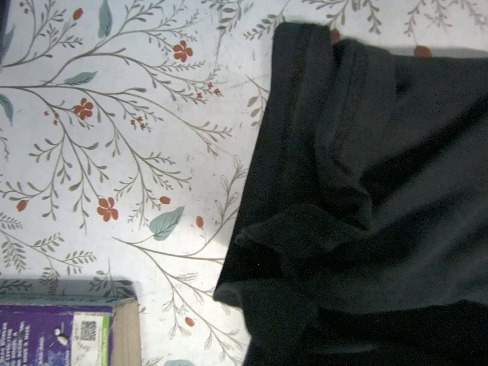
Operator: Would a person carrying the purple book at 35,335 over to the black cloth at 416,250 have to move it toward the right or the left side of the photo?
Robot: right
Operator: For reaching the black cloth at 416,250, does the purple book at 35,335 go up or down in the picture?
Robot: up
